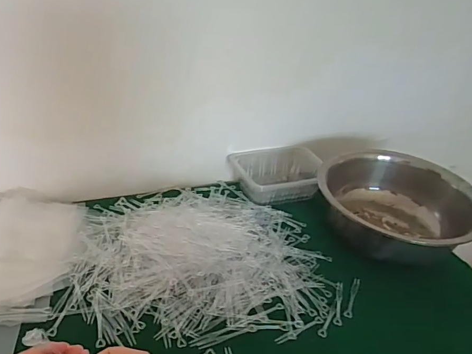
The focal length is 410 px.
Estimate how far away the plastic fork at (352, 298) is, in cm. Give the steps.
Endpoints: (357, 278), (347, 318)
Real size ~ 6.2 cm
Size in pixels = sqrt((357 - 347)**2 + (318 - 278)**2) = 41 px
Depth = focal length * real size / size in pixels = 410 * 6.2 / 41 = 62.0 cm
